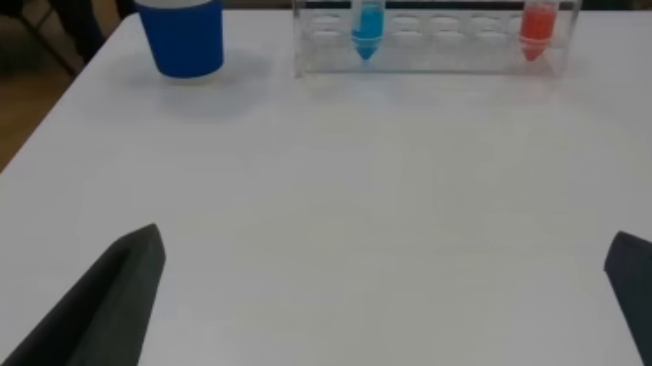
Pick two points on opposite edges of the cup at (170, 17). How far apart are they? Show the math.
Real size ≈ 6.3 cm
Edges: (140, 18), (221, 16)
Size in the image = √((221 - 140)² + (18 - 16)²) = 81 px
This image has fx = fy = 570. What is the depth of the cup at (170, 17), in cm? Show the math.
Depth = focal length × real size / size in the image = 570 × 6.3 / 81 = 44.3 cm
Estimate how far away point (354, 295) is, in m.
0.307
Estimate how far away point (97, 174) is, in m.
0.390
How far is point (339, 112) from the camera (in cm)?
45.0
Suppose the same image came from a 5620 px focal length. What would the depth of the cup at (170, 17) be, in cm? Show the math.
Depth = focal length × real size / size in the image = 5620 × 6.3 / 81 = 437.1 cm
